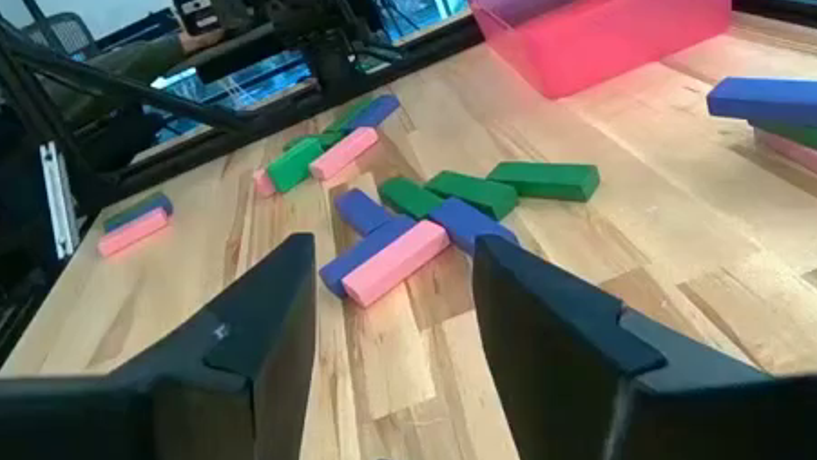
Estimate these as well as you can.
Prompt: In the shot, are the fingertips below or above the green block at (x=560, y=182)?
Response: The fingertips appear below the green block at (x=560, y=182) in the shot.

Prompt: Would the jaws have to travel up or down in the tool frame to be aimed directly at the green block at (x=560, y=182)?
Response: The gripper should go down.

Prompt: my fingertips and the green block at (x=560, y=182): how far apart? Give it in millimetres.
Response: Around 306 mm, I'd say.

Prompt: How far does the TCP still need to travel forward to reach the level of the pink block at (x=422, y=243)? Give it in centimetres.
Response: I'd say 24.8 cm.

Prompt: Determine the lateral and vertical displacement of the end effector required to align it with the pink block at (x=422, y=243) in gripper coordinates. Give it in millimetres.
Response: The gripper should go 34 mm to the right and 134 mm down.

